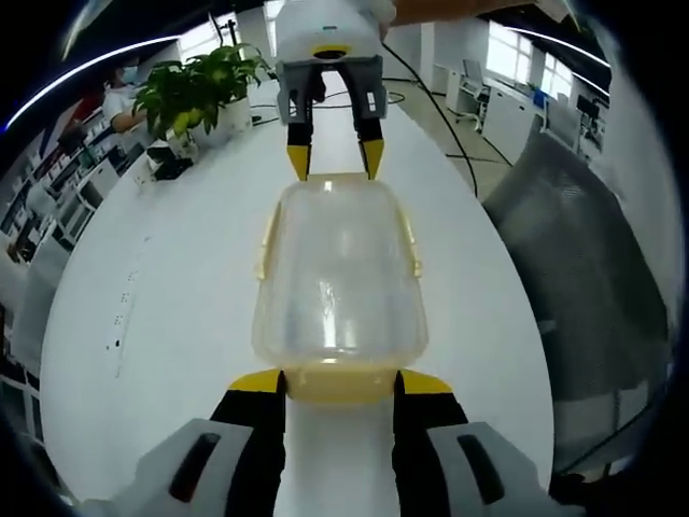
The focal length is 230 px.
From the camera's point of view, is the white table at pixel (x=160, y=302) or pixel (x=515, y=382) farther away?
the white table at pixel (x=160, y=302)

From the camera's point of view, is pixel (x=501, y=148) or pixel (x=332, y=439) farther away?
pixel (x=501, y=148)

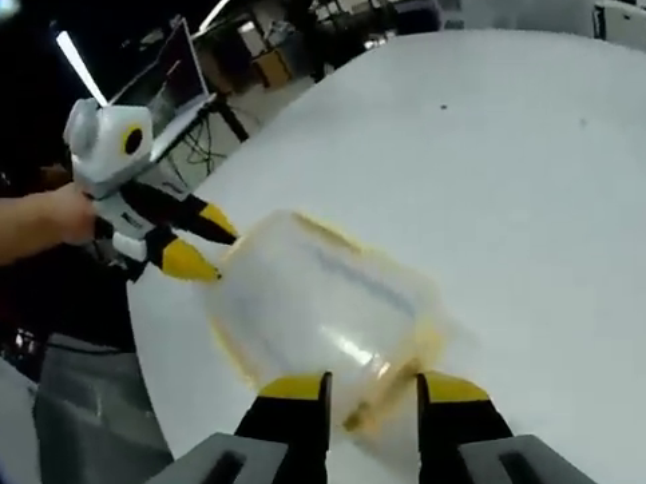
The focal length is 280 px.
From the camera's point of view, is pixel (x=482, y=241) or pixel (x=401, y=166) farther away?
pixel (x=401, y=166)

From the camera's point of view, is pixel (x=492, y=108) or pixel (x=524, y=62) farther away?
pixel (x=524, y=62)

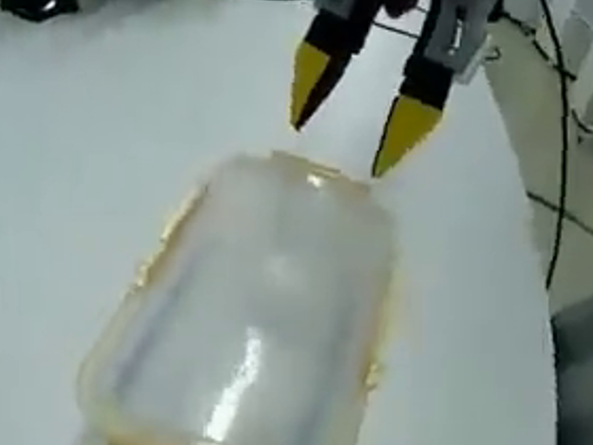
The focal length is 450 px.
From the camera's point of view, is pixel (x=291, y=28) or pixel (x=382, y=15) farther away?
pixel (x=382, y=15)

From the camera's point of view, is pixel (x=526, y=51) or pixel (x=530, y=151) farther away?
pixel (x=526, y=51)

